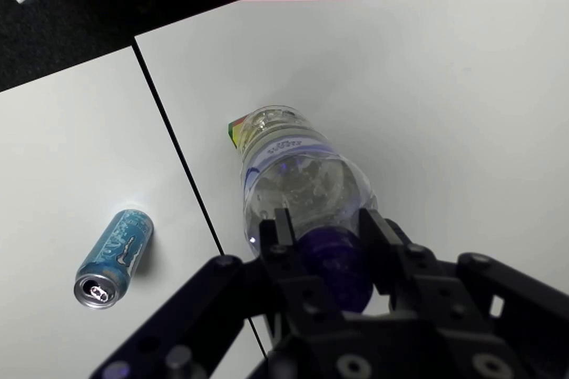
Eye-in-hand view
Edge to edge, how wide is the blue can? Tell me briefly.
Around 6.3 centimetres across.
